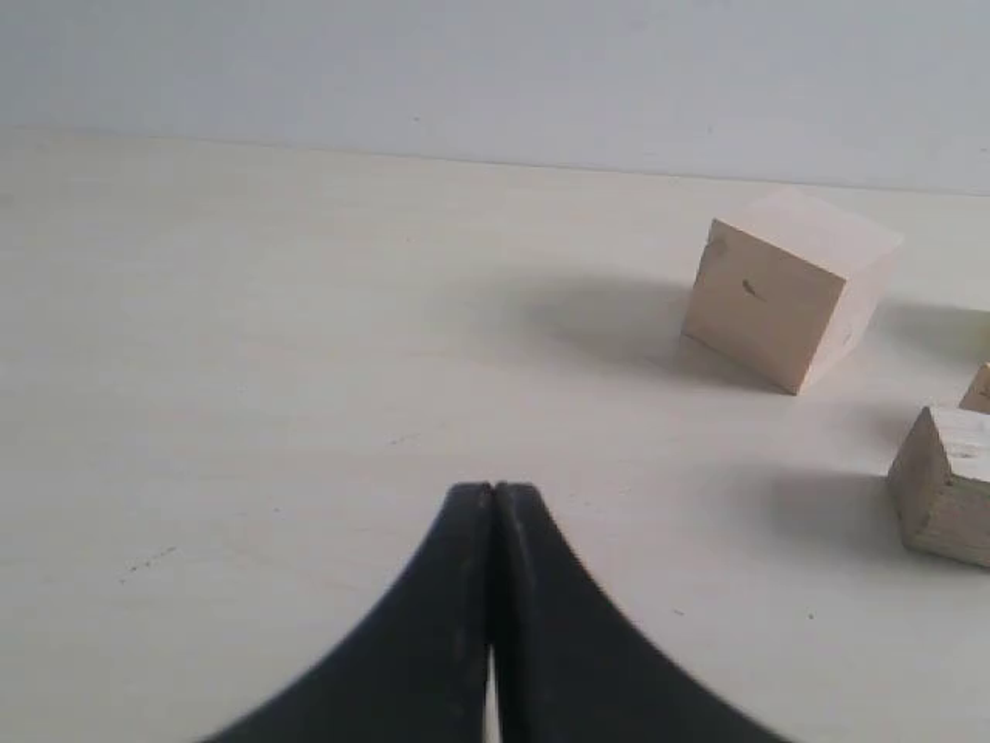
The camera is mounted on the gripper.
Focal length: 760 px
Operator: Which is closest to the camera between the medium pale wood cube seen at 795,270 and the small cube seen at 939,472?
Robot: The small cube
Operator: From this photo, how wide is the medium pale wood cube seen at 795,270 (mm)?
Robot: 107mm
